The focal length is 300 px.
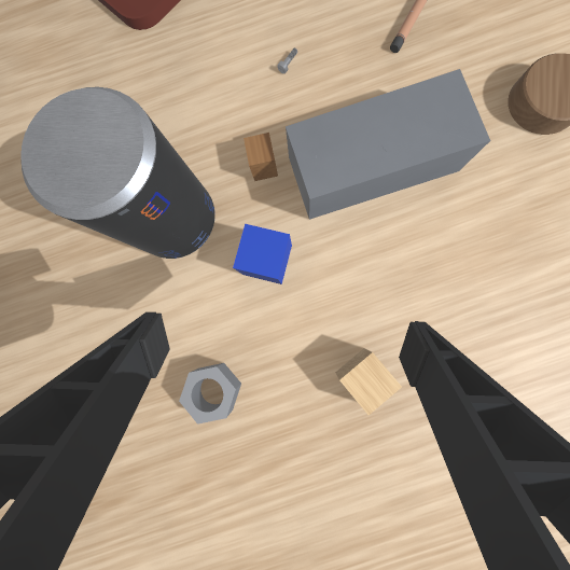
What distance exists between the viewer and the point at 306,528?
22.8 cm

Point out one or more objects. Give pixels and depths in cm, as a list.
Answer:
- nut (197,400): 23.4 cm
- can (114,174): 15.2 cm
- bolt (285,64): 26.3 cm
- block (261,156): 23.6 cm
- cylinder (552,94): 23.1 cm
- cube (367,380): 20.7 cm

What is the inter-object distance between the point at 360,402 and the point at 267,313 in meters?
0.10

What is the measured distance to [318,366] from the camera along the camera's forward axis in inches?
9.48

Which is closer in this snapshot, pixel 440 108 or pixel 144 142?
pixel 144 142

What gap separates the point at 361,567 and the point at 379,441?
0.09 m

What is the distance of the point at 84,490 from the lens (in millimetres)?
70

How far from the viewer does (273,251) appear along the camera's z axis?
0.22 m

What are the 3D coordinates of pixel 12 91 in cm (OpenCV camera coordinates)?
(-26.2, -18.7, 29.0)

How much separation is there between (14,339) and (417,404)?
0.34 metres

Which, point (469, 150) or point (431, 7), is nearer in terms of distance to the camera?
point (469, 150)

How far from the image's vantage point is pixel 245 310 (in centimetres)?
25.0

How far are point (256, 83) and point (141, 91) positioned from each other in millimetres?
109

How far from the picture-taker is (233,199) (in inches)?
10.31

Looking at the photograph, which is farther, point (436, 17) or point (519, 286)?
point (436, 17)

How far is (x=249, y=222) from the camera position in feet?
0.85

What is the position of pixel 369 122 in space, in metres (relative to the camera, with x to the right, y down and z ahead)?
(0.061, -0.118, 0.215)

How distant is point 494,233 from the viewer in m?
0.24
